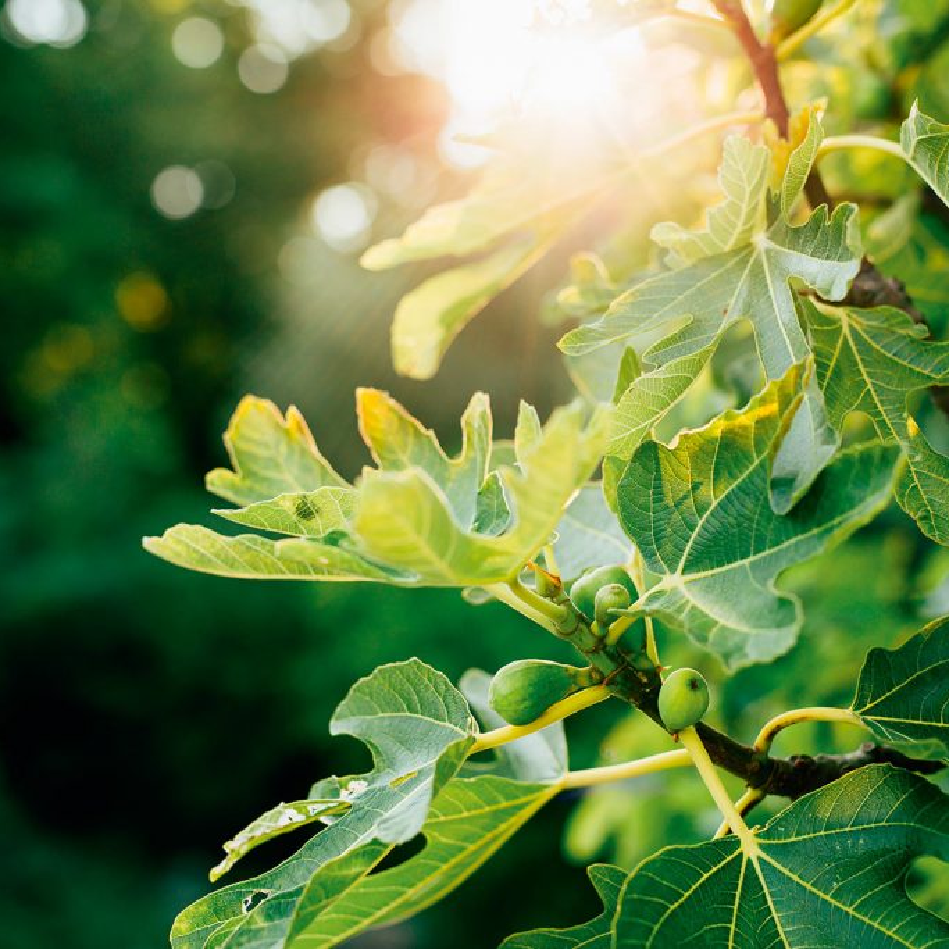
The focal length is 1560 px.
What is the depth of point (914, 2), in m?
0.80
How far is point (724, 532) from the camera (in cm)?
47.9
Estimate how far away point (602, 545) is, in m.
0.57
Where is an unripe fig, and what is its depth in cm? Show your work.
Pixel: (532, 688)
Edge pixels: (491, 702), (588, 670)
Size in the image = sqrt((588 - 491)**2 + (702 - 670)**2) = 102 px
Real size ~ 3.2 cm
Distance = focal length * real size / size in the image = 1560 * 3.2 / 102 = 48.9 cm
